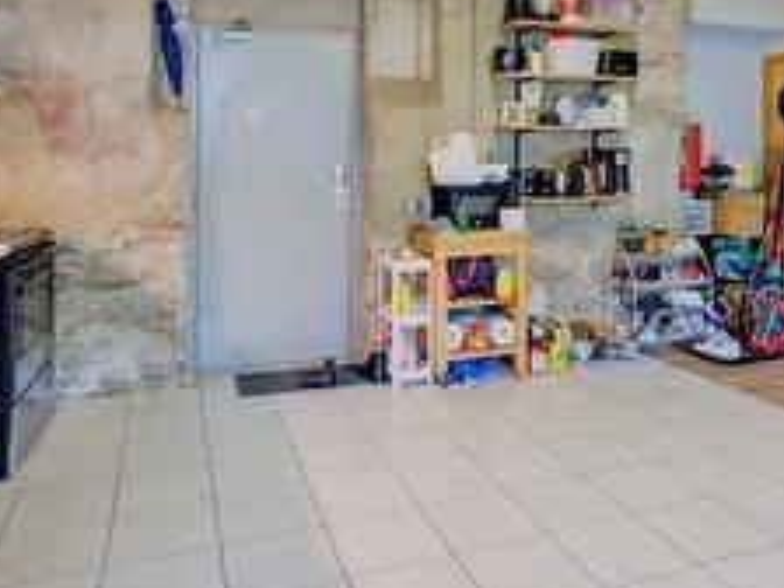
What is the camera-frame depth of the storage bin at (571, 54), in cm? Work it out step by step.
Edges: (543, 56), (599, 56)
Actual span across the view ≈ 35.9 cm
Apparent span = 599 - 543 = 56 px
Focal length ≈ 700 px
Distance from the camera = focal length · actual span / apparent span = 700 · 35.9 / 56 = 448.8 cm
